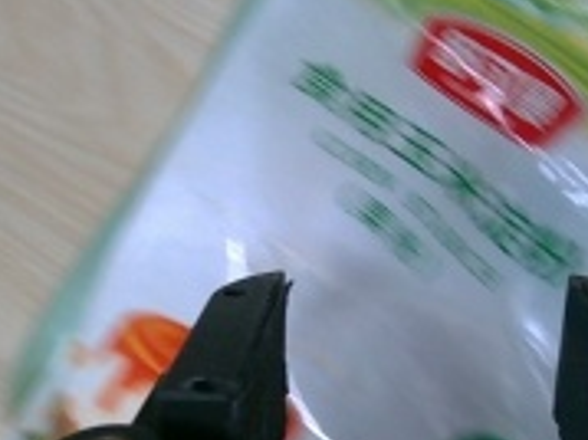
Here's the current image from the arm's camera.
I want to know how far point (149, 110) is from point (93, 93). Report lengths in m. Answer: about 0.020 metres
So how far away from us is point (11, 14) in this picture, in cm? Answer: about 23.6 centimetres
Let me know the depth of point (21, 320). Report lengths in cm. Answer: about 19.6 centimetres
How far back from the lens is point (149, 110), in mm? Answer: about 210 millimetres
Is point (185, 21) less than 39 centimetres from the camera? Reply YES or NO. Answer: YES
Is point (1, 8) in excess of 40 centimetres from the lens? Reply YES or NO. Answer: NO
